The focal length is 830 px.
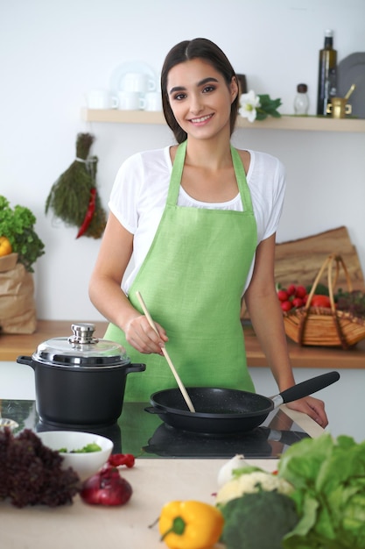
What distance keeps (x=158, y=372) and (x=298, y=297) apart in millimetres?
1269

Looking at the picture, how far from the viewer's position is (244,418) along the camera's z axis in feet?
5.08

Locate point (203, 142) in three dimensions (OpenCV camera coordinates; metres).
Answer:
(0.05, -0.33, 2.08)

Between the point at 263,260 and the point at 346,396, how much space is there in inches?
43.9

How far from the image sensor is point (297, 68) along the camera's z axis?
346cm

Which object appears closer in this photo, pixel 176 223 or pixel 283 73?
pixel 176 223

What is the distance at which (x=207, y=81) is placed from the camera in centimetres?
203

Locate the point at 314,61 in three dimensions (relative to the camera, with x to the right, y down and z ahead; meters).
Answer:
(0.55, -0.88, 3.46)

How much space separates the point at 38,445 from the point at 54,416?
1.52ft

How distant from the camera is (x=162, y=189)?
2.05m

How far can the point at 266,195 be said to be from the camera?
6.88ft

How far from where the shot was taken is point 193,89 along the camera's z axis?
2.02 meters

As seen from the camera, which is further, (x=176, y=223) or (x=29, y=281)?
(x=29, y=281)

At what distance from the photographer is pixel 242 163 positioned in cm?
213

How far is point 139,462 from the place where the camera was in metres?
1.44

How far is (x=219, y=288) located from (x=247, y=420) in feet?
1.67

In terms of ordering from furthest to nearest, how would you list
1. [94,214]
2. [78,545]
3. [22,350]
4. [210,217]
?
[94,214]
[22,350]
[210,217]
[78,545]

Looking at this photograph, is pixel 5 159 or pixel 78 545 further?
pixel 5 159

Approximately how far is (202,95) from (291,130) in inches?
60.5

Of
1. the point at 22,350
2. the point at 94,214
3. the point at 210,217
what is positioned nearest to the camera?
the point at 210,217

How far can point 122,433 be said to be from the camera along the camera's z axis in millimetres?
1614

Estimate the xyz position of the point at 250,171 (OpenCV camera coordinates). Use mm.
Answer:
(173, -261, 2109)

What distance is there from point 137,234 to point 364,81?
178 cm
